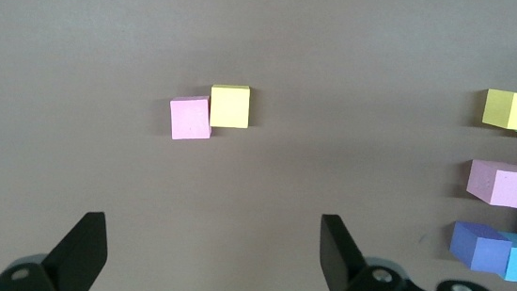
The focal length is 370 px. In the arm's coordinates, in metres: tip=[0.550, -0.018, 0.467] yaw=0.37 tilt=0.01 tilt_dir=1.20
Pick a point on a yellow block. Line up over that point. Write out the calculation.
Yellow block: pixel (229, 100)
Spot straight below the gripper: (227, 116)
Offset right in the image ≈ 0.004 m
Offset up in the image ≈ 0.026 m
Image right, in the arm's axes = (cos(yaw), sin(yaw)) = (cos(0.37), sin(0.37)) = (0.932, 0.362)
Image up, in the arm's axes = (-sin(yaw), cos(yaw)) = (-0.362, 0.932)
Move = offset right · image right + offset up · image up = 0.004 · (0.932, 0.362) + 0.026 · (-0.362, 0.932) = (-0.006, 0.026) m
New position = tip + move = (0.550, -0.018) + (-0.006, 0.026) = (0.544, 0.008) m
Length of the move = √((-0.006)² + 0.026²) = 0.027 m
Lined up before the move (within 0.02 m)? 0.027 ≥ 0.02, so no
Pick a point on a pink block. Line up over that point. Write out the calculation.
Pink block: pixel (190, 121)
Spot straight below the gripper: (227, 116)
Offset right in the image ≈ -0.059 m
Offset up in the image ≈ -0.006 m
Image right, in the arm's axes = (cos(yaw), sin(yaw)) = (cos(0.37), sin(0.37)) = (0.932, 0.362)
Image up, in the arm's axes = (-sin(yaw), cos(yaw)) = (-0.362, 0.932)
Move = offset right · image right + offset up · image up = -0.059 · (0.932, 0.362) + (-0.006) · (-0.362, 0.932) = (-0.053, -0.027) m
New position = tip + move = (0.550, -0.018) + (-0.053, -0.027) = (0.497, -0.045) m
Length of the move = √((-0.053)² + (-0.027)²) = 0.059 m
Lined up before the move (within 0.02 m)? 0.059 ≥ 0.02, so no
